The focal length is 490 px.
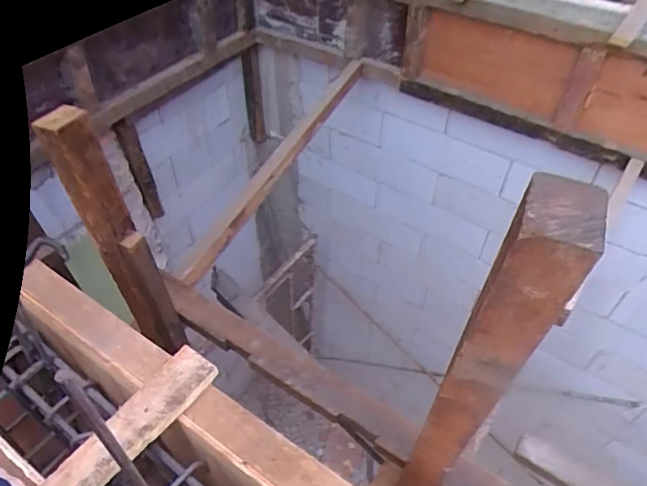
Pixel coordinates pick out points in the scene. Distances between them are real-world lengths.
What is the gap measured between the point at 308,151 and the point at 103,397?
7.237 ft

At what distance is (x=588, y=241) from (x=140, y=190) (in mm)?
2175

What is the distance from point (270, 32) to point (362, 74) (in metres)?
0.551

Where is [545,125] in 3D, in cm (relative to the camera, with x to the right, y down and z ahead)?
(79.3, -42.0, 175.8)

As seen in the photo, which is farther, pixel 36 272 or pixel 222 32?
pixel 222 32

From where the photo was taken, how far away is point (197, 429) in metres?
0.676

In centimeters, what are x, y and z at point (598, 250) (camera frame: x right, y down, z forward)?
(17.9, 0.5, 32.0)

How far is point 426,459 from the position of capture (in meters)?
0.676

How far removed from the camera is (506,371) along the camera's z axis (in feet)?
1.495

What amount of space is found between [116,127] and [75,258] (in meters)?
0.564

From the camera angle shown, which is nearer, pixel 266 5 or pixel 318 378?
pixel 318 378

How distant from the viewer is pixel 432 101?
201.1 centimetres

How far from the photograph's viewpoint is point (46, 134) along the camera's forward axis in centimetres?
74.7

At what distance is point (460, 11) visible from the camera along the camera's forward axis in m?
1.618

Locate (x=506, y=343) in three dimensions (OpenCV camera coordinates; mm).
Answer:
(160, 88, 429)

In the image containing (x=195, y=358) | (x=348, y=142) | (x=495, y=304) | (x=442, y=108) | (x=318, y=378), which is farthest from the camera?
(x=348, y=142)

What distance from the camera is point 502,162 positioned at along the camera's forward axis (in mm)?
2083

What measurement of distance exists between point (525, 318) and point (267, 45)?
7.479 feet

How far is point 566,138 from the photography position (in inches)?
66.17

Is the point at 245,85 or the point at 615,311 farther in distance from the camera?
the point at 245,85

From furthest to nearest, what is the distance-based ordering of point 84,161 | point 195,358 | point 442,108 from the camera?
point 442,108 → point 84,161 → point 195,358

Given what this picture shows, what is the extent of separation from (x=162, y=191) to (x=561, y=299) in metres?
2.321

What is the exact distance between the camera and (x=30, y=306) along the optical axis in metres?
0.824
